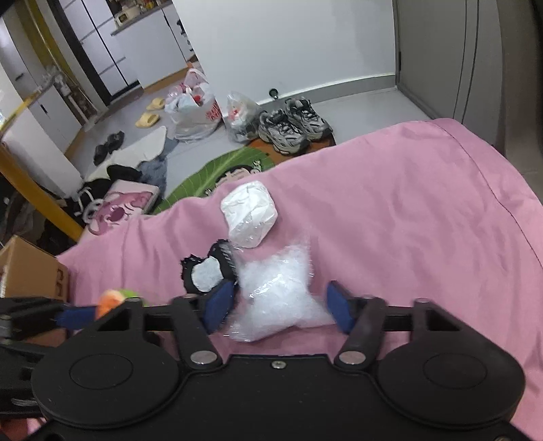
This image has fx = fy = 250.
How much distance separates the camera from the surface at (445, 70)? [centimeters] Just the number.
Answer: 68.9
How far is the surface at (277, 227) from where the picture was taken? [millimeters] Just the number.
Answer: 207
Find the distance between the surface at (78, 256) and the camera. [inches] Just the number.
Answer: 10.6
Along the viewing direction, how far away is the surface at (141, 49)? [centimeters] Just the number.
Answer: 155.1
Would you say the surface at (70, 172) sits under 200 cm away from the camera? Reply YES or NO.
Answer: YES
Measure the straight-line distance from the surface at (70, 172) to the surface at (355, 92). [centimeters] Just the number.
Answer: 181.6
